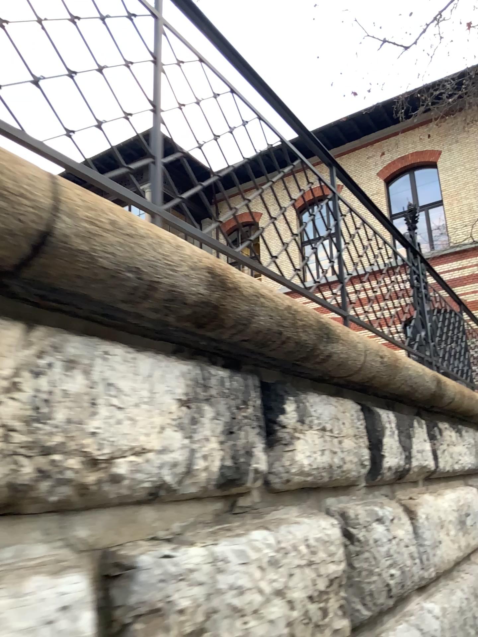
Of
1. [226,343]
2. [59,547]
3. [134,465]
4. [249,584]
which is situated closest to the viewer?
[59,547]

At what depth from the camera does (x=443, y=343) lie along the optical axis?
3.94 metres

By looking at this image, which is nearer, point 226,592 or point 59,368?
point 59,368

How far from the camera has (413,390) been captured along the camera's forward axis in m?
2.56

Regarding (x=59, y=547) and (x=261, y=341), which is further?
(x=261, y=341)

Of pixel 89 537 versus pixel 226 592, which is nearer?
pixel 89 537

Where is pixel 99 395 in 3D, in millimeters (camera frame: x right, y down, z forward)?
(-270, 164, 1030)

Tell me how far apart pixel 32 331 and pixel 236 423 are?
0.65 m

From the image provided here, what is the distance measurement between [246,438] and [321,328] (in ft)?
1.52

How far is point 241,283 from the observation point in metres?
1.31

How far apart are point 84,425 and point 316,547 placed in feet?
2.97

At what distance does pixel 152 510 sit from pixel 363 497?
46.5 inches

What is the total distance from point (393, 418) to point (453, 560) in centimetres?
96

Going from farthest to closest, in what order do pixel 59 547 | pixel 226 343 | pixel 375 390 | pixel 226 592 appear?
pixel 375 390 > pixel 226 343 > pixel 226 592 > pixel 59 547

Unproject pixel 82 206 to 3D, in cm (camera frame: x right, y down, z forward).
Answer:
(-27, -18, 91)

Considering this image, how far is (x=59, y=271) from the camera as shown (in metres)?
0.93

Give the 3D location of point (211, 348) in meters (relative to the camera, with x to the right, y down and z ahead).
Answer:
(-0.07, 0.10, 1.49)

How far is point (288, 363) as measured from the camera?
174 cm

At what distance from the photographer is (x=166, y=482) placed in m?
1.16

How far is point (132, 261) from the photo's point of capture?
101 centimetres

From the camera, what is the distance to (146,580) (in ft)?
3.29

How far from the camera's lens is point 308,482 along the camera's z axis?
1720 millimetres

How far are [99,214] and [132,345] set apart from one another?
0.38 meters
